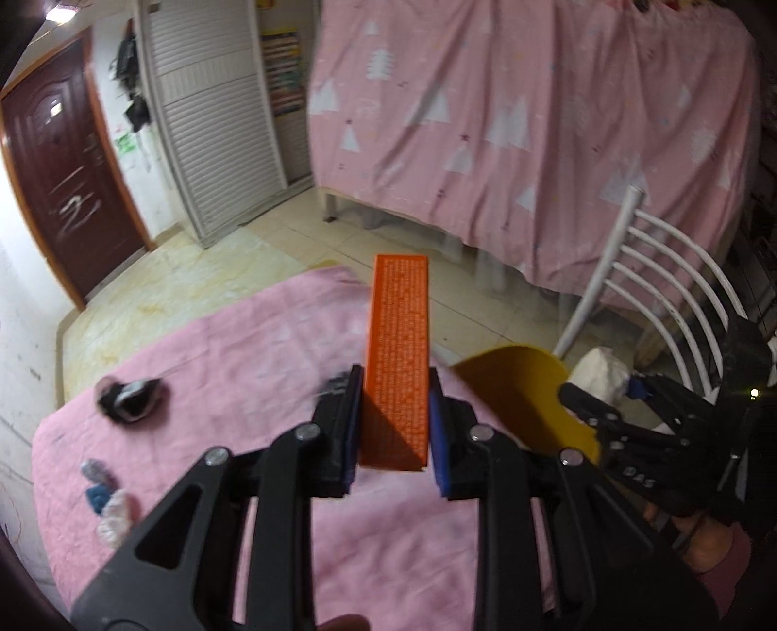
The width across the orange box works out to two centimetres.
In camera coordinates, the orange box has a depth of ten centimetres.
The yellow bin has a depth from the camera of forty-four centimetres.
